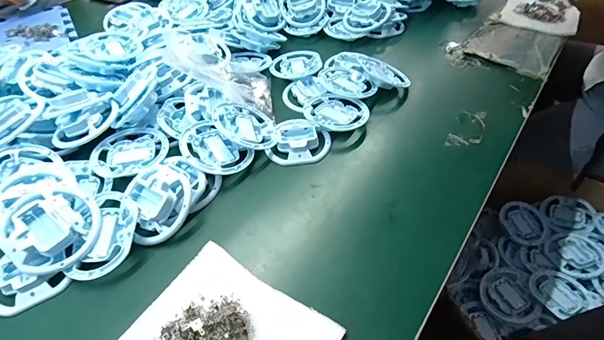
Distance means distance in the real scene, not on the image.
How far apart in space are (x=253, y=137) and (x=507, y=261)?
0.624 metres

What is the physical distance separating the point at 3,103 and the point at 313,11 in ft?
2.023

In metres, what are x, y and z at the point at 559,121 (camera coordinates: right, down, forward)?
(0.602, -0.112, 0.756)

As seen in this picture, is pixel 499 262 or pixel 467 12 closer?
pixel 499 262

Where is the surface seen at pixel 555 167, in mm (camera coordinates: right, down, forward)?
(590, -5, 754)

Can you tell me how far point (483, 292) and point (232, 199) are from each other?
0.582 metres

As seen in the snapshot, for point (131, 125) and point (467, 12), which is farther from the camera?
point (467, 12)

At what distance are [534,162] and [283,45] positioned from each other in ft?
2.140

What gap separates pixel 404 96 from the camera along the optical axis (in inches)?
23.93

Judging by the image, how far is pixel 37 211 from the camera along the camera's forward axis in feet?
1.256

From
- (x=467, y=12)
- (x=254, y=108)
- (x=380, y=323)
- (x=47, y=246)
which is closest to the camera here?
(x=380, y=323)

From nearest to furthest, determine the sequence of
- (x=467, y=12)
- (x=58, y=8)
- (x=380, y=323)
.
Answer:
(x=380, y=323), (x=467, y=12), (x=58, y=8)

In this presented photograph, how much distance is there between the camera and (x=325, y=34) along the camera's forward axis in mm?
759

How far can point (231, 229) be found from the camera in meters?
0.424

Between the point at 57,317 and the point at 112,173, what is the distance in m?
0.187

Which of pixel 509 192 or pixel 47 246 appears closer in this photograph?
pixel 47 246

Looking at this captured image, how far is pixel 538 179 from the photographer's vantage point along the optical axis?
78.6cm

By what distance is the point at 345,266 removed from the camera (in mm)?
380

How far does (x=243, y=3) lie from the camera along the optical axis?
748 millimetres

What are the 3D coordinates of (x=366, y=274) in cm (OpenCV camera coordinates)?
(7.4, 12.0, 37.3)

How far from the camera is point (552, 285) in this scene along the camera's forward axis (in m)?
0.657

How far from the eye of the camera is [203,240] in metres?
0.422

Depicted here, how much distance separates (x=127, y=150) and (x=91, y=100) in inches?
4.03
